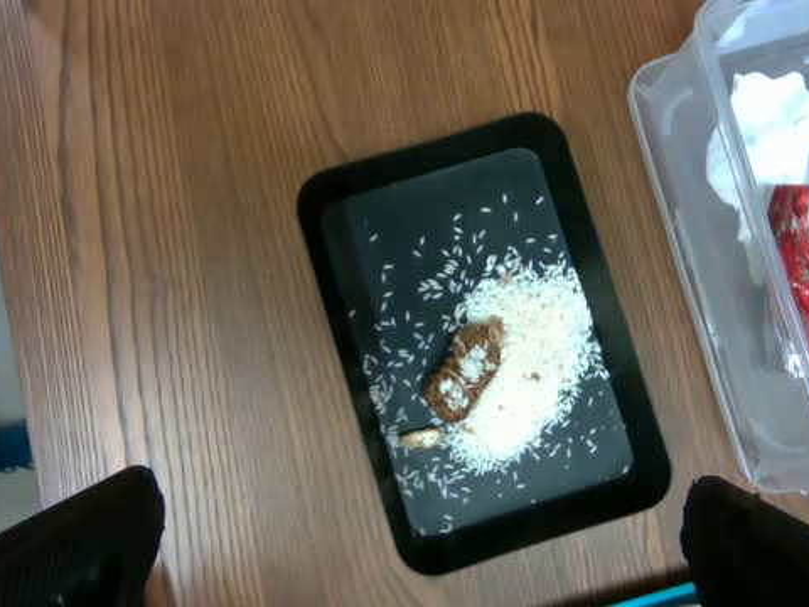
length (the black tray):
29 centimetres
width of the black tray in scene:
20 centimetres
